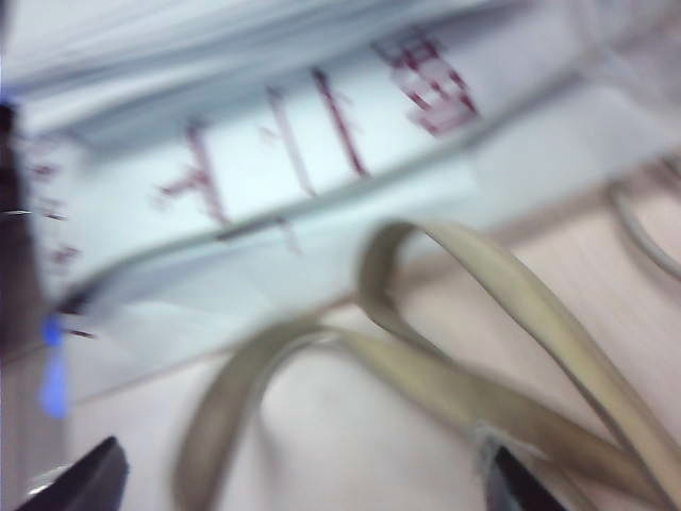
What's the range from the camera to point (497,223)? Measure in metres.
Approximately 0.252 meters.

Point (6,459) — depth? Measure in metres.
About 1.167 meters.

Estimate the distance between the camera and point (89,465). Measure in metres.
0.089 meters from the camera.

Report the depth value at point (234,283). Measure in metres.
Roughly 0.284 meters from the viewpoint.

Distance from point (89,465) to point (497,223)? Measure in metres.
Close to 0.213 meters.

From this vantage point, how far off is point (499,346)? Measure in metres.
It's about 0.244 meters away.

